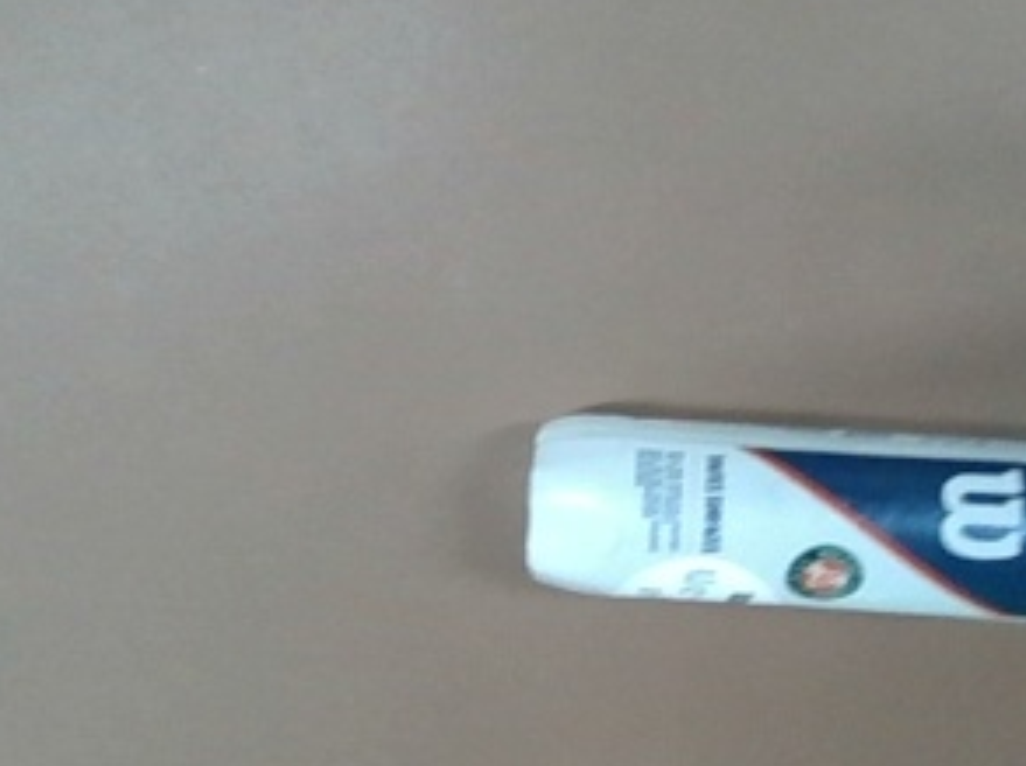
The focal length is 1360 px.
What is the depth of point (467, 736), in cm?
62.9
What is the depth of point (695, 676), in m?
0.62
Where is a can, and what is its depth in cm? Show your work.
Position in the image: (793, 515)
Edge pixels: (795, 606), (807, 428)
Apparent span = √((807 - 795)² + (606 - 428)²) = 178 px
Physical span ≈ 7.1 cm
Depth = focal length × physical span / apparent span = 1360 × 7.1 / 178 = 54.2 cm
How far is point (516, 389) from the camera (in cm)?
59.2
